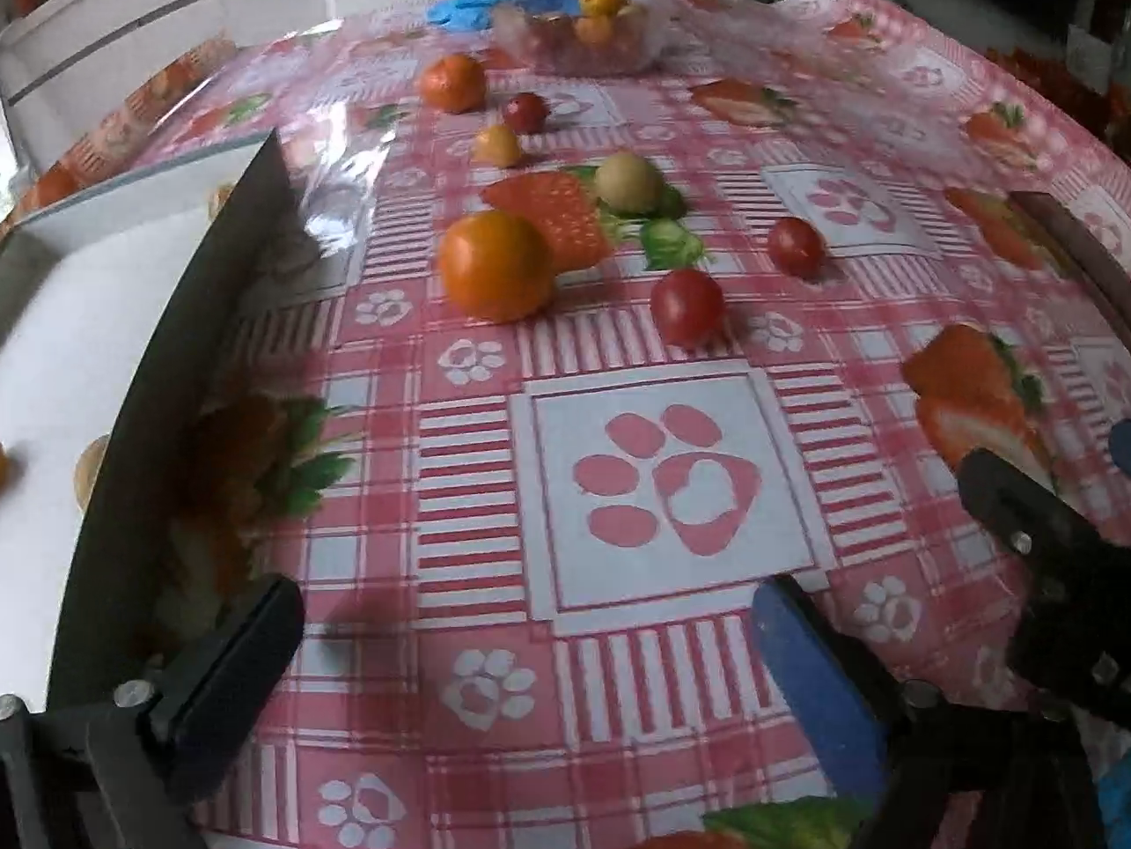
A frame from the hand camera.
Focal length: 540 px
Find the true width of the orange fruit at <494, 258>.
Just about 3.4 cm.
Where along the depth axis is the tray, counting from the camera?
It's about 19.4 cm away.
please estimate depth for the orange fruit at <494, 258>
About 15.0 cm.
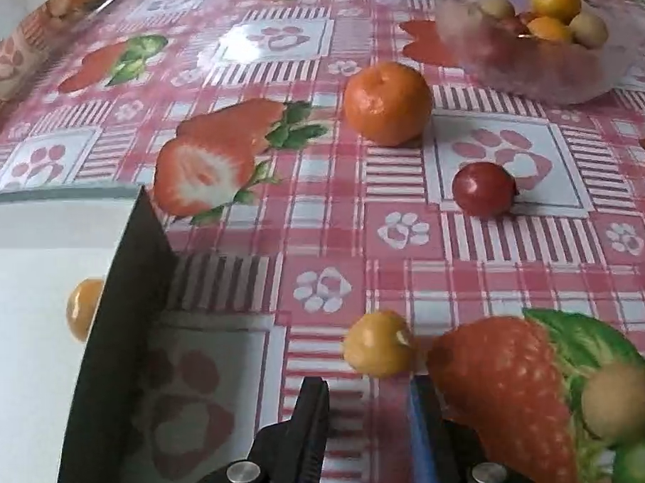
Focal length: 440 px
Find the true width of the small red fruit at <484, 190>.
Just about 2.5 cm.
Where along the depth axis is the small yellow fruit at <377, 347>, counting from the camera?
It's about 12.6 cm away.
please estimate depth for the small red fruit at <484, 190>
About 16.2 cm.
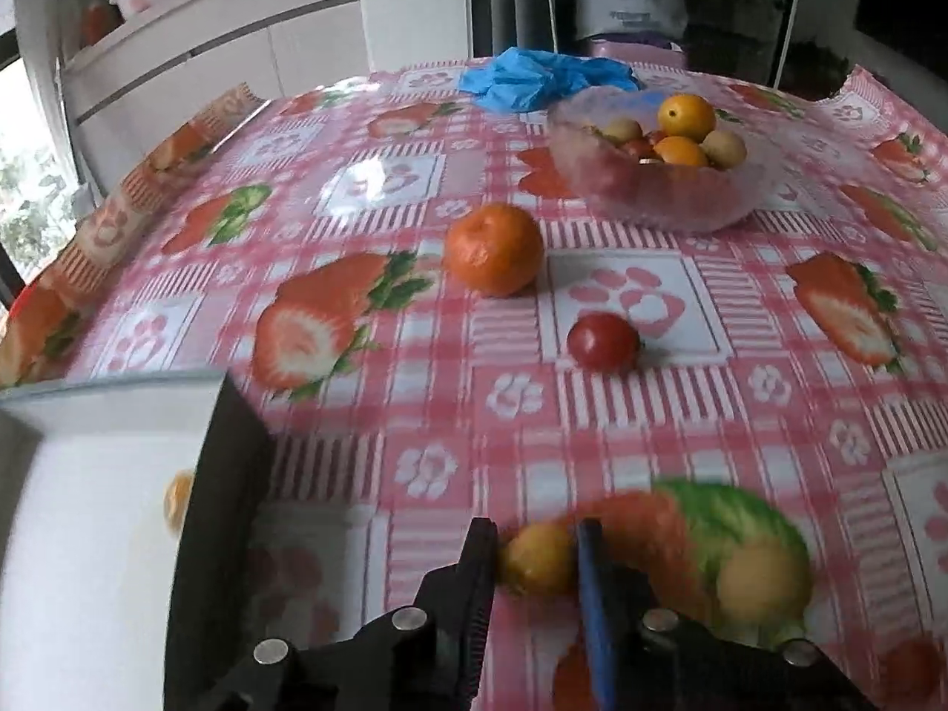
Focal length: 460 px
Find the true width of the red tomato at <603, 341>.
Just about 2.5 cm.
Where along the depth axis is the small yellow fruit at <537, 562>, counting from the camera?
It's about 11.0 cm away.
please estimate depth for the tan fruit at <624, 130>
About 23.4 cm.
